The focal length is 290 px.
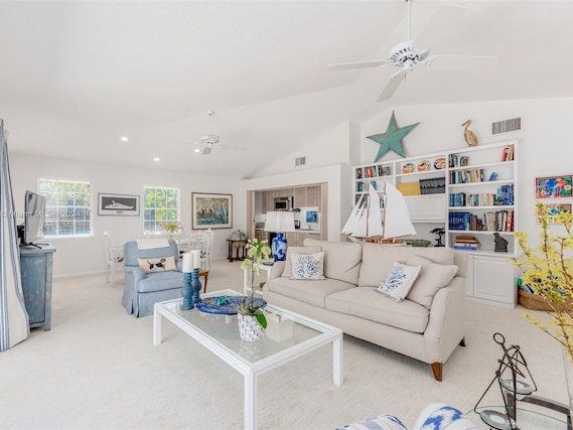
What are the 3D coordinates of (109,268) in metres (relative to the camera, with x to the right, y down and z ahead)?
(-3.56, 1.07, 5.63)

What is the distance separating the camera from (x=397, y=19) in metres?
2.99

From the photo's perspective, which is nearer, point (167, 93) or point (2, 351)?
point (2, 351)

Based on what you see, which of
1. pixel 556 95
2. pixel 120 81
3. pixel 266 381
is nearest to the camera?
pixel 266 381

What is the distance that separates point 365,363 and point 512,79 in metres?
3.82

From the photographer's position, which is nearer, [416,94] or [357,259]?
[357,259]

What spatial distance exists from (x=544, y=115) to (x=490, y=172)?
95cm

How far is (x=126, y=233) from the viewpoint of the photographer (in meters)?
6.19

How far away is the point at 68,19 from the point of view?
2037 mm

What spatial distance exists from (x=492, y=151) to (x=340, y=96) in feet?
8.20

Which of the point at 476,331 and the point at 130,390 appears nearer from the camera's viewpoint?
the point at 130,390

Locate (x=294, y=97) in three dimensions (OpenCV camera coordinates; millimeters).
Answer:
(118, -1869, 4592)

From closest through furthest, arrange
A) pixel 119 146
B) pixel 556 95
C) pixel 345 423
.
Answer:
pixel 345 423
pixel 556 95
pixel 119 146

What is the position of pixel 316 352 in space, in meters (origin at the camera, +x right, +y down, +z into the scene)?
(0.27, 1.24, 2.62)

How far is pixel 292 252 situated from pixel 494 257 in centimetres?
291

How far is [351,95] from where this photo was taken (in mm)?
4886

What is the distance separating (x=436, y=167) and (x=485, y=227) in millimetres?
1205

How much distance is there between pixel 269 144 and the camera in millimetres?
6356

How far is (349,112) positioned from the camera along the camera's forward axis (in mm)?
5548

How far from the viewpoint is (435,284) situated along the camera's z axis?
250cm

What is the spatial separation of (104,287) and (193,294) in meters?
3.06

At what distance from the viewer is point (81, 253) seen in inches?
219

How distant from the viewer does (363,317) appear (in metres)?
2.65
